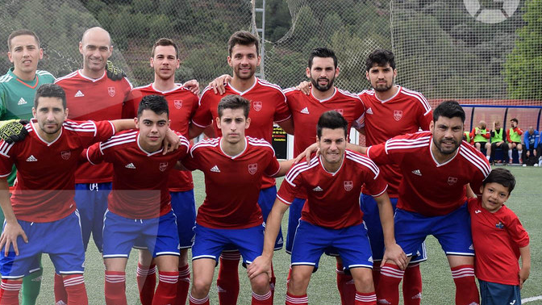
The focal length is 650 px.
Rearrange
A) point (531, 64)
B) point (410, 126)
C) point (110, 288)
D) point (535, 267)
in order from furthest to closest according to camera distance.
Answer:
1. point (531, 64)
2. point (535, 267)
3. point (410, 126)
4. point (110, 288)

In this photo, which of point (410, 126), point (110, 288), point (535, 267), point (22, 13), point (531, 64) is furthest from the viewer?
point (22, 13)

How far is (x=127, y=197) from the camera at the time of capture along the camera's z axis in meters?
4.04

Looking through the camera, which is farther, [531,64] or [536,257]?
[531,64]

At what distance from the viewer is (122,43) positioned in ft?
75.3

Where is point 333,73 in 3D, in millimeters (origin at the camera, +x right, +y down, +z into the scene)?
(428, -538, 4523)

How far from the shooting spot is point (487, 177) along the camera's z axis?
401 centimetres

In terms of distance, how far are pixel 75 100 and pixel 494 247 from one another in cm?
281

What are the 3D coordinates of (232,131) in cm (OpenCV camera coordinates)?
(-23, -12, 396)

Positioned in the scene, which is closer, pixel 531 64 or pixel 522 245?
pixel 522 245

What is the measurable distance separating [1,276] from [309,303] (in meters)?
2.35

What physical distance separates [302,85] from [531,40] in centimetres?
1863

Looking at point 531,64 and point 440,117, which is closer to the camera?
point 440,117

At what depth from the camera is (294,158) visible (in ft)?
13.7

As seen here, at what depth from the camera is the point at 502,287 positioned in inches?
149

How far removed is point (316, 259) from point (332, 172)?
552 millimetres

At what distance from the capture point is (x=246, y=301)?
5.17 metres

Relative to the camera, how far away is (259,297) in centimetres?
398

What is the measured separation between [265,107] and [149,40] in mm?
19528

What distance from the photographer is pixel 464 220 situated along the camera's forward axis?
4.08 metres

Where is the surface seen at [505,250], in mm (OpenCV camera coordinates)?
(1389, 582, 3882)

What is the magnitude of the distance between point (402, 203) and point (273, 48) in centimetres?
1617

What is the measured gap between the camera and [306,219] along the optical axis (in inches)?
164
